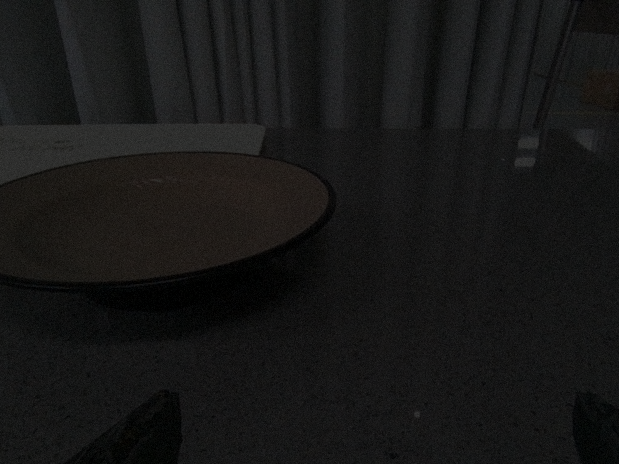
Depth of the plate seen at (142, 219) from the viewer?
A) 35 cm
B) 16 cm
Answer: A) 35 cm
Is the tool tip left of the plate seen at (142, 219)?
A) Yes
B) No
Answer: B) No
